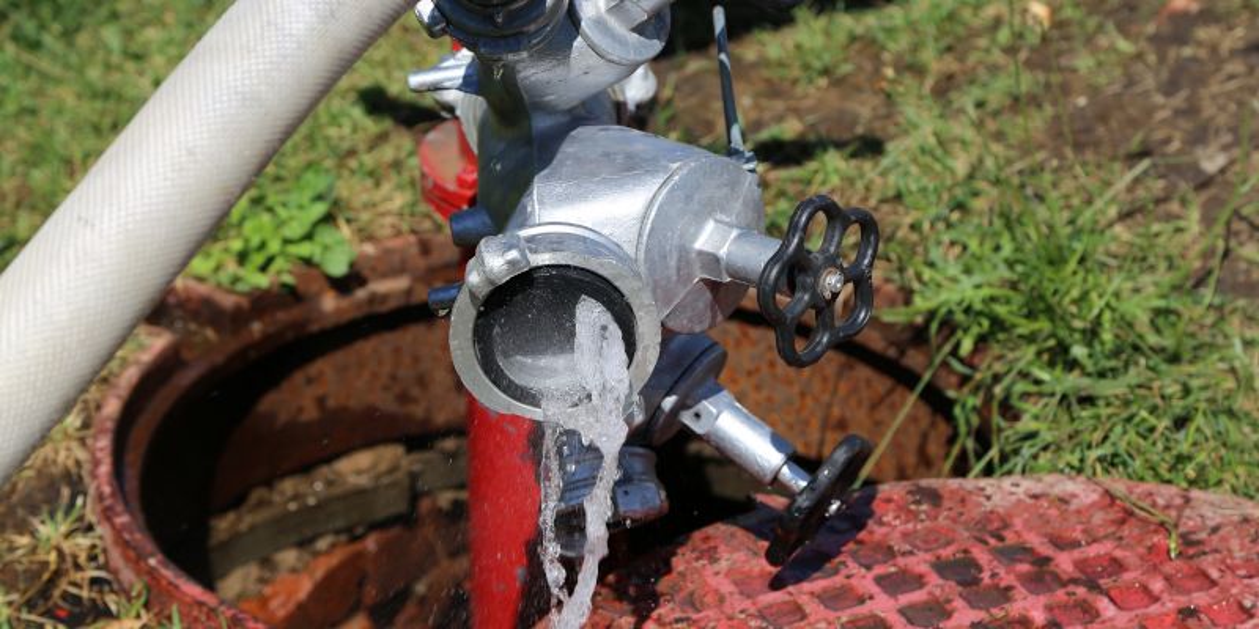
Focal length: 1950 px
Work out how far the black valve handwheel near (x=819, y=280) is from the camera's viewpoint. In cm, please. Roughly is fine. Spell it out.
one hundred seven centimetres
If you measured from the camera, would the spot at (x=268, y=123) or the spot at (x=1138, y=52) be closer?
the spot at (x=268, y=123)
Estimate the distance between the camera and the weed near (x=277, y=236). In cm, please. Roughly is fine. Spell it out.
one hundred seventy-four centimetres
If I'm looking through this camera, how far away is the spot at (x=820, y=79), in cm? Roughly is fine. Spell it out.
one hundred ninety-nine centimetres
